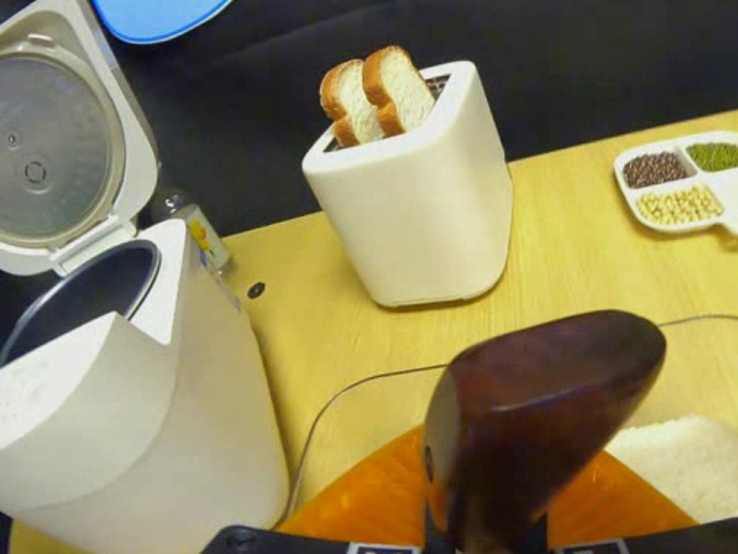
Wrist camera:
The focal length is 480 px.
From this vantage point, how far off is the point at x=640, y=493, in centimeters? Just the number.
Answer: 8.6
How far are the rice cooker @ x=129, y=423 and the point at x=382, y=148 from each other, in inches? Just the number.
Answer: 9.6
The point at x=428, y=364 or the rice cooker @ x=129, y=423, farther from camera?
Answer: point at x=428, y=364
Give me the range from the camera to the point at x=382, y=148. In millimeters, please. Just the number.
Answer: 305
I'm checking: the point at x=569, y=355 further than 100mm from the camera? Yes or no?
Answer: No
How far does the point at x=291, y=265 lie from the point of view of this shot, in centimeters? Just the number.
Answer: 55.1
